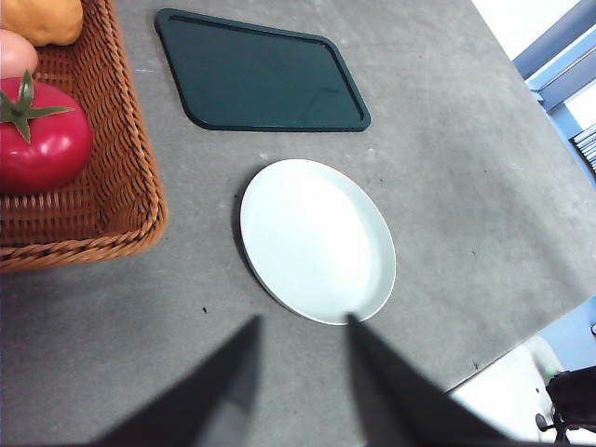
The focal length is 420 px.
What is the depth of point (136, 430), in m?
0.070
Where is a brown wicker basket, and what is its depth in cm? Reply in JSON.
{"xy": [126, 158], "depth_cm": 32.3}
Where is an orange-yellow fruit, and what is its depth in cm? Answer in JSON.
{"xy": [42, 17], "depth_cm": 34.2}
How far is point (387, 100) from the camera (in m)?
0.659
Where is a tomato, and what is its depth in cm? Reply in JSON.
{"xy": [42, 140], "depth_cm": 27.5}
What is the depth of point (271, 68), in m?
0.542
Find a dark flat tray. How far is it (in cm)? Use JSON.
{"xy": [262, 75], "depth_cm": 52.5}
